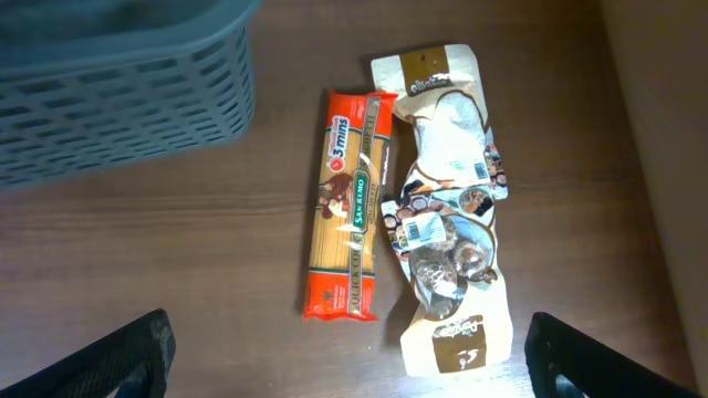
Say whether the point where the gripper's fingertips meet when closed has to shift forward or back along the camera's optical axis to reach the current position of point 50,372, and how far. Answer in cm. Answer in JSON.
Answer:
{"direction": "back", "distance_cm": 3.2}

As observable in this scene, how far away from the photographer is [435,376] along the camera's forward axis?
0.456 m

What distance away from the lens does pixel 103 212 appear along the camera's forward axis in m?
0.446

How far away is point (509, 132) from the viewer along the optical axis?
21.02 inches

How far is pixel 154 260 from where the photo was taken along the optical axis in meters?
0.443

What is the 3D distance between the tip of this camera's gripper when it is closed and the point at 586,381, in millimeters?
53

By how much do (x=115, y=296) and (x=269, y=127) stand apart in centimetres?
28.3

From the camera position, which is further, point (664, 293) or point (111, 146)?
point (664, 293)

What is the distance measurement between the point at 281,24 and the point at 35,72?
37.9 cm

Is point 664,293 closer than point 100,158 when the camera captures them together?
No

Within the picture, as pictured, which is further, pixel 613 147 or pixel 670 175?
pixel 613 147

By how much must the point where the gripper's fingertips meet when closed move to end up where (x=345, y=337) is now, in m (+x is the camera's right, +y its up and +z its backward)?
(-0.006, -0.141, -0.357)

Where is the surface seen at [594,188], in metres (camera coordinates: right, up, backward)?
(0.365, 0.014, -0.533)

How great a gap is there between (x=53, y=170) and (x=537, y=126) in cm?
63.5

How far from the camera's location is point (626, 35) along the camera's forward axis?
0.559 m

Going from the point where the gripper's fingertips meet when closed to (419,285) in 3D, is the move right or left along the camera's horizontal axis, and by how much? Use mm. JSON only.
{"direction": "right", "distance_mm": 86}

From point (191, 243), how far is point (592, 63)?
66.5 cm

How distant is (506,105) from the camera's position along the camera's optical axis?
21.35 inches

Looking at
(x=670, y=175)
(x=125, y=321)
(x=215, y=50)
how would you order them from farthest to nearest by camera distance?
1. (x=670, y=175)
2. (x=125, y=321)
3. (x=215, y=50)

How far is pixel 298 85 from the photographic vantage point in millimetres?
509

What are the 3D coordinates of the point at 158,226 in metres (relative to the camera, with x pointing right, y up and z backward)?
(-0.242, -0.036, -0.451)

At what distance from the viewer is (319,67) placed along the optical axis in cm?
51.8

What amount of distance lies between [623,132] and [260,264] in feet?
1.913

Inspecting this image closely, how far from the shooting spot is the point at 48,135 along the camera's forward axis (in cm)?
29.7

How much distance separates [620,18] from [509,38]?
0.593 ft

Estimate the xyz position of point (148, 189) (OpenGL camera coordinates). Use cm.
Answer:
(-25.9, 1.1, -45.8)

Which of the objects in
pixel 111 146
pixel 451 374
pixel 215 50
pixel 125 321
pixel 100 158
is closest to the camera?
pixel 215 50
